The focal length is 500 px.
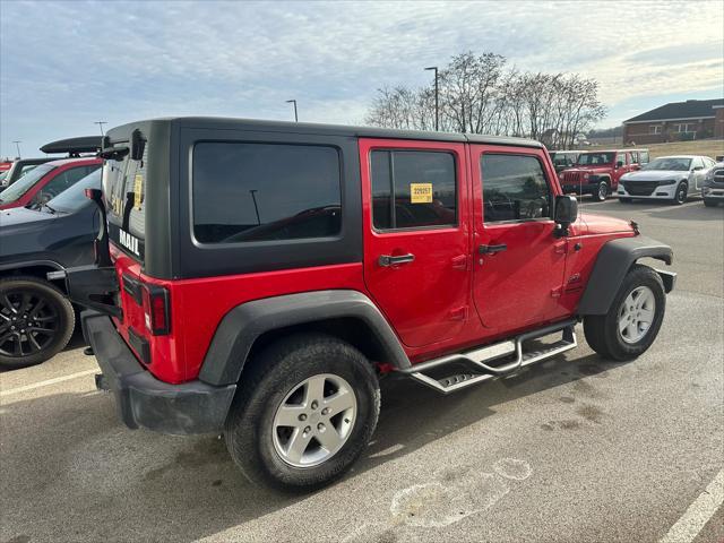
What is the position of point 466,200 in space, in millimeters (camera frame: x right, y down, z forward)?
(675, -456, 3201)

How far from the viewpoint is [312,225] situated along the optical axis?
2600mm

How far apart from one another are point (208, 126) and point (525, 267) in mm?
2370

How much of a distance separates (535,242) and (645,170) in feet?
57.4

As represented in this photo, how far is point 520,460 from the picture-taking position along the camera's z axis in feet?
9.72

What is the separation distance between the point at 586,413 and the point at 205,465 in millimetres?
2582

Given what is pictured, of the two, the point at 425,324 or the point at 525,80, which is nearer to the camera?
the point at 425,324

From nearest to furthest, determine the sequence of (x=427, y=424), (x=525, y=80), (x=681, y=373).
(x=427, y=424) → (x=681, y=373) → (x=525, y=80)

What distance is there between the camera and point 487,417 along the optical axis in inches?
136

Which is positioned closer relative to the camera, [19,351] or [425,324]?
[425,324]

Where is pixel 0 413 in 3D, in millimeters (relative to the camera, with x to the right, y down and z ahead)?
(-2667, 1047, 3660)

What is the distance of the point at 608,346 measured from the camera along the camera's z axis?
420 cm

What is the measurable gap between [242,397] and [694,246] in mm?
10070

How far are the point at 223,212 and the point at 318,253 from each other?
53 centimetres

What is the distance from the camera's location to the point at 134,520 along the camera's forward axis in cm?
253

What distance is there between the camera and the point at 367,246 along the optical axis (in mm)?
2758

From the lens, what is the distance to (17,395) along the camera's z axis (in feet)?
13.0

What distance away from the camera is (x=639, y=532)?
2379 millimetres

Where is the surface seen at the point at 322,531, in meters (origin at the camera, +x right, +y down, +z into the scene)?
(-0.19, 1.27, 2.44)

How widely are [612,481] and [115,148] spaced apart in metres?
3.40

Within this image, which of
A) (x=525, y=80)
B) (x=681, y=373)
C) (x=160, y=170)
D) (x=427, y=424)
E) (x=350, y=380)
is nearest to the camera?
(x=160, y=170)

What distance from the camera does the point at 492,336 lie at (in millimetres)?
3561
